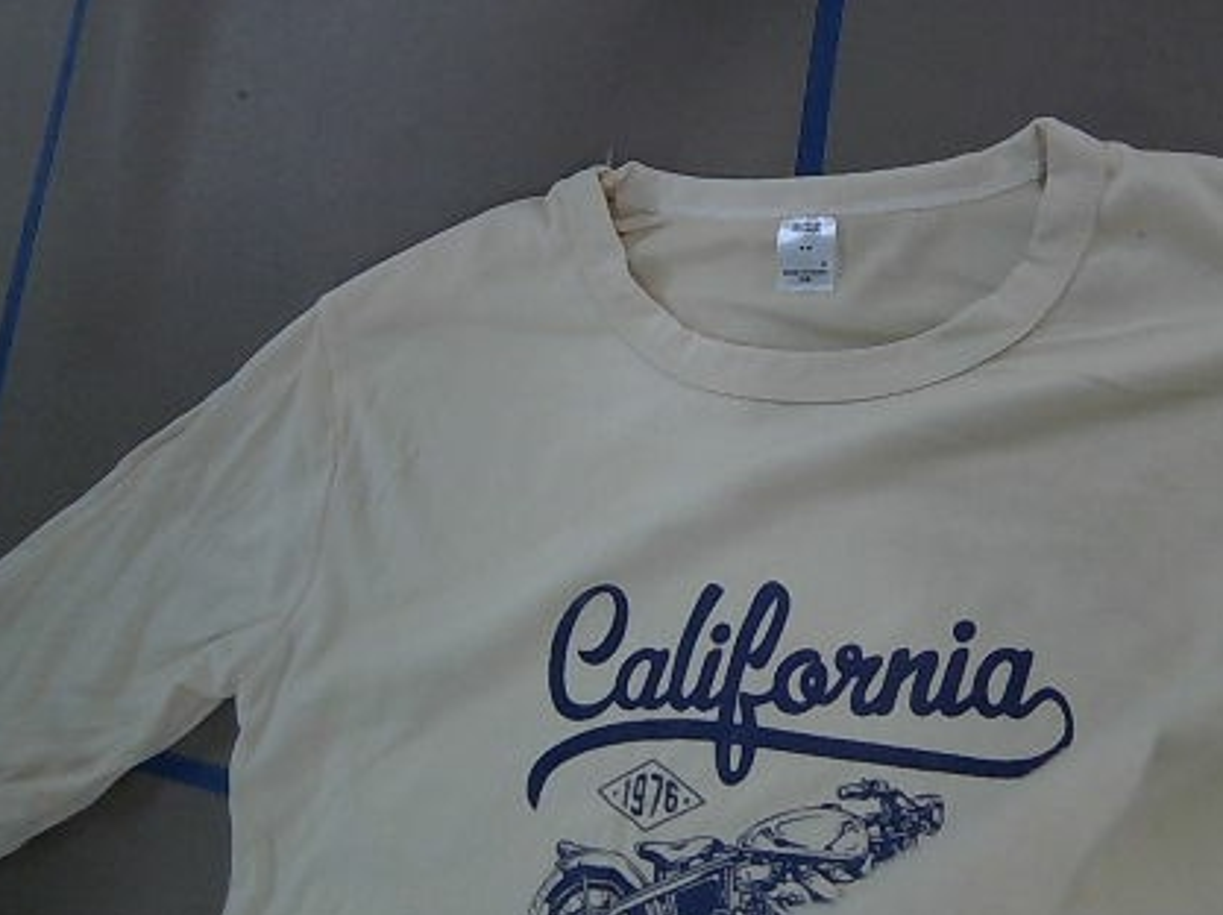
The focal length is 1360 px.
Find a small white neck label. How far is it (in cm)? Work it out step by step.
Location: (810, 236)
Opposite edges: (808, 218), (808, 291)
Size in pixels = 291 - 218 = 73 px
Physical size ≈ 2.6 cm
Depth = focal length × physical size / size in pixels = 1360 × 2.6 / 73 = 48.4 cm
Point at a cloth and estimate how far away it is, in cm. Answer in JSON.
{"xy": [673, 555], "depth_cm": 46.2}
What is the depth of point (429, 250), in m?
0.532
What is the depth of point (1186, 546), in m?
0.391
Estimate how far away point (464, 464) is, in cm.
50.9
